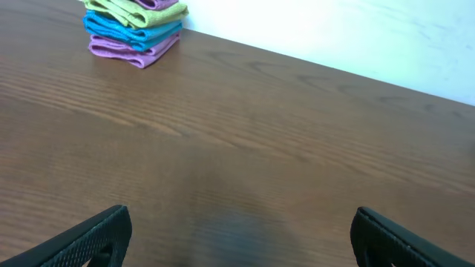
Q1. How far in the gripper's pointing direction does the green cloth @ column 136, row 17 lie beyond the fingertips? Report lengths in cm. Round it. Answer in JSON.
A1. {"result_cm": 34}

Q2. How far in the gripper's pointing direction does the purple cloth @ column 106, row 47 lie beyond the fingertips? Report lengths in cm. Round it. Answer in JSON.
A2. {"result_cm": 35}

Q3. In end-effector terms, how much left/right and up/down until the tool tip points at the purple cloth @ column 106, row 47? Report lengths in cm. Round it. Answer in JSON. Use signs: + is right and up.
A3. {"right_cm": -22, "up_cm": 3}

Q4. How far to the side of the end effector does the green cloth @ column 136, row 17 lie? Report lengths in cm. Round it. Answer in JSON. Positive means right.
A4. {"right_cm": -16}

